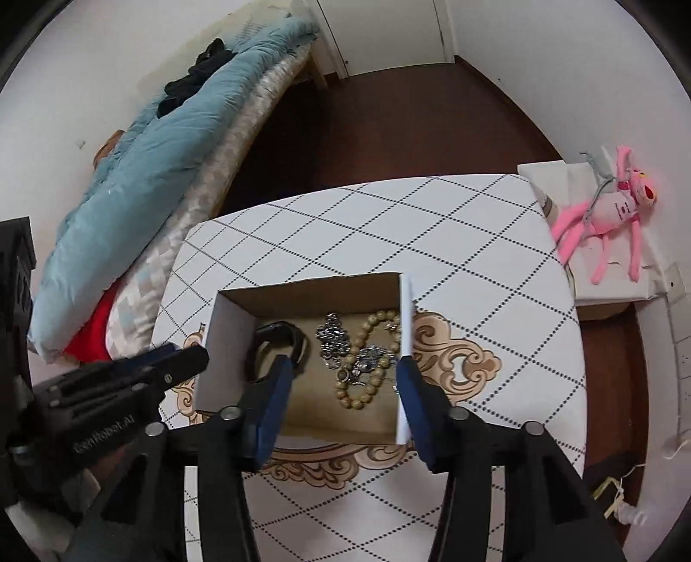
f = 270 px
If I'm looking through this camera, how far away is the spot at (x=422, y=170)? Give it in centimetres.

91.5

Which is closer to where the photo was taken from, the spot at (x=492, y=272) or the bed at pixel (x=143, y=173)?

spot at (x=492, y=272)

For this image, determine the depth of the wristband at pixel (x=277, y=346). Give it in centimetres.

26.9

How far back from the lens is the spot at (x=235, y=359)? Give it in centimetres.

24.9

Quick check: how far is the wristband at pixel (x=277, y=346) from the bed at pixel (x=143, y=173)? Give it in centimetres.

45.1

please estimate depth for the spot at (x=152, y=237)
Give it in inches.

16.7

